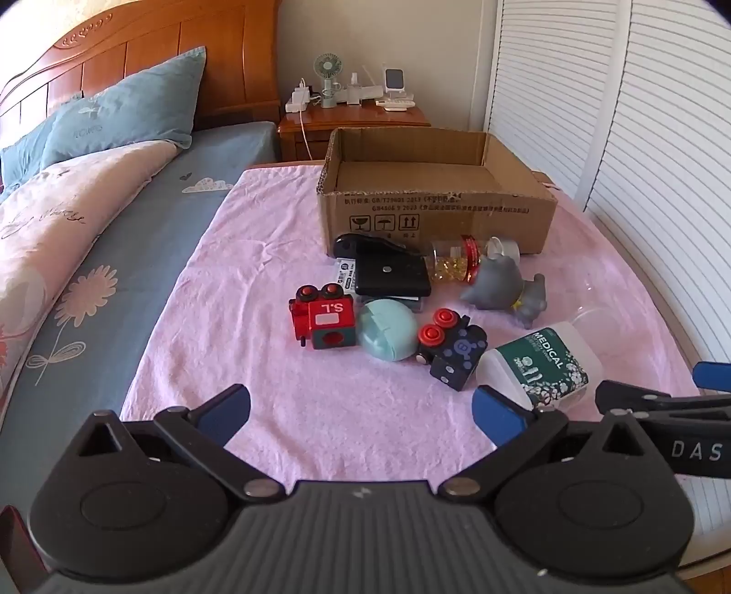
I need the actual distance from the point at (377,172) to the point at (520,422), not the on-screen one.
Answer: Around 46 centimeters
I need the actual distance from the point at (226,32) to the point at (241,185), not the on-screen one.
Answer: Around 88 centimeters
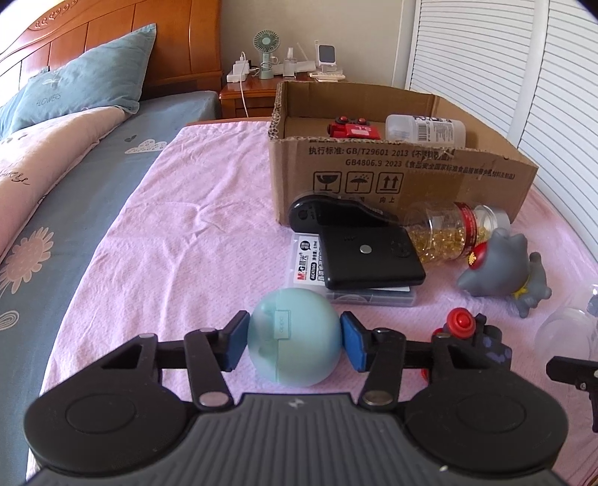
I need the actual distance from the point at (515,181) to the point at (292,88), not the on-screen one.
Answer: Around 31 centimeters
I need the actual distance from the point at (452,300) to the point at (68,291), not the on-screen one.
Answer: Around 41 centimeters
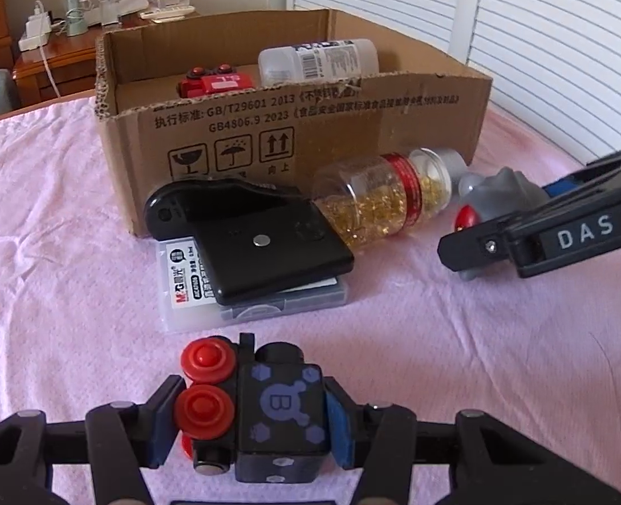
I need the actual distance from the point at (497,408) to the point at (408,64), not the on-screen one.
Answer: Around 29 centimeters
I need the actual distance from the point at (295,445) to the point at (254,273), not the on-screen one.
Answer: Around 9 centimeters
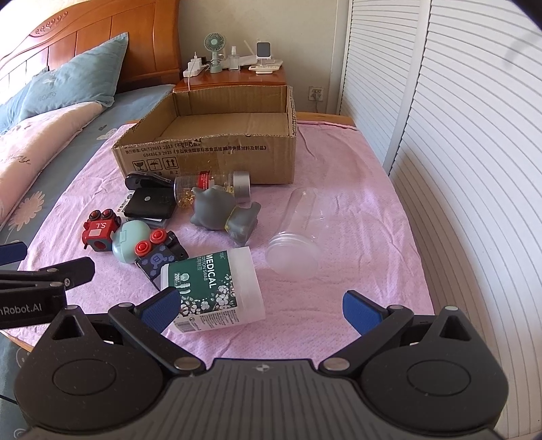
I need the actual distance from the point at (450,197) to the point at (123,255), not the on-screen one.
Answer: Around 57 centimeters
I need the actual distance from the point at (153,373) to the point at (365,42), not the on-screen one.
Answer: Around 119 centimeters
